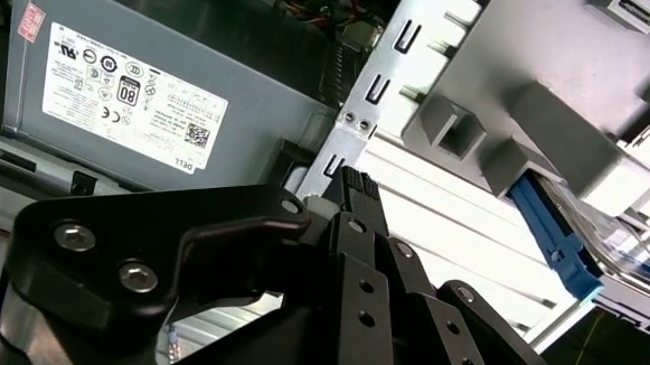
the white paper sticker @ (101, 90) longest dimension (cm):
7.7
viewer distance to the white paper sticker @ (101, 90) (cm):
19.5
